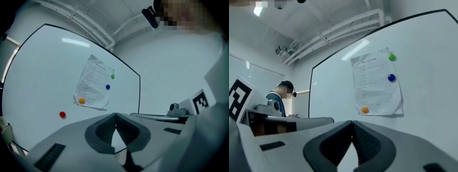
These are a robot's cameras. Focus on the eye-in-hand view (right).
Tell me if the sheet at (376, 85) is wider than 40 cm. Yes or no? no
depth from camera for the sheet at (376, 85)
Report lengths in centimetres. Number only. 32.6
